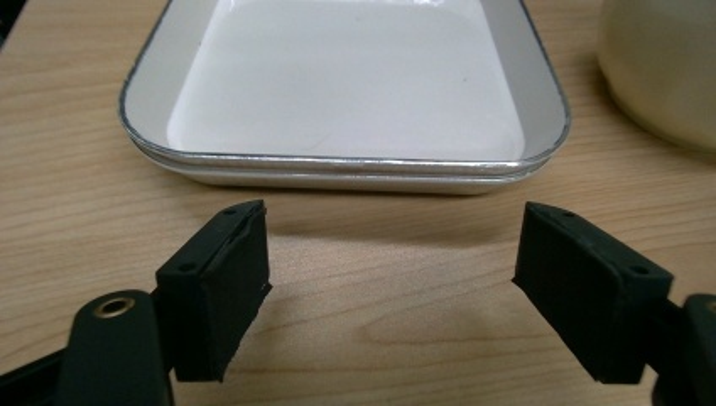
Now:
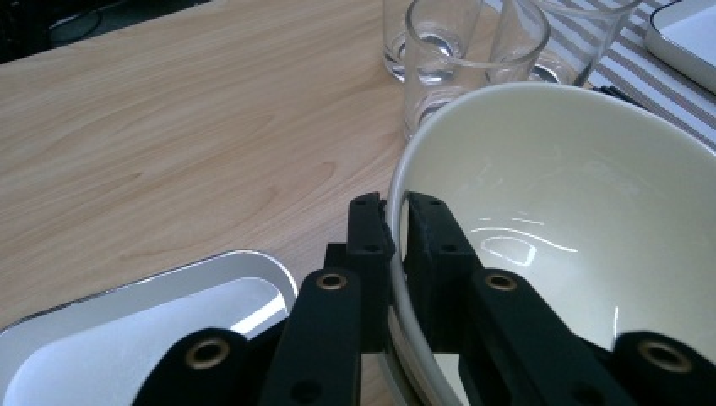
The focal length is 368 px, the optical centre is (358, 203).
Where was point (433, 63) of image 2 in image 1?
out of view
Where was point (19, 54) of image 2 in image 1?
out of view
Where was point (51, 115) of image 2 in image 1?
out of view
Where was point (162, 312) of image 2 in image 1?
out of view
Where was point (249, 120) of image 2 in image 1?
out of view
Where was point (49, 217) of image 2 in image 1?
out of view
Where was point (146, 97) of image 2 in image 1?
out of view
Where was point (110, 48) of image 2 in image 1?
out of view
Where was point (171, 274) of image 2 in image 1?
out of view
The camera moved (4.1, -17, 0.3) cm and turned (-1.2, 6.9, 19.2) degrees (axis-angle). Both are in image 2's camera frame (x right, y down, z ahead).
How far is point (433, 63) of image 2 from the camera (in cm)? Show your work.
In image 1: out of view, so can't triangulate
Estimated depth ≈ 18.2 cm
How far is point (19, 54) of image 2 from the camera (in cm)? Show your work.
In image 1: out of view, so can't triangulate
Estimated depth ≈ 111.2 cm
